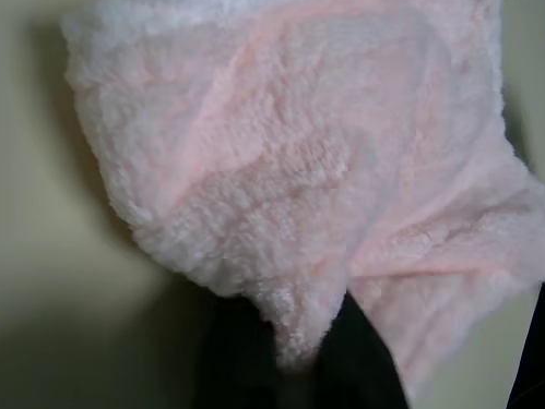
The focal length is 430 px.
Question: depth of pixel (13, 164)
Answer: 0.079 metres

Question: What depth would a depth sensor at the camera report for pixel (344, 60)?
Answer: 0.104 metres

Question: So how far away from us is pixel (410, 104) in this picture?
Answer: 0.119 metres

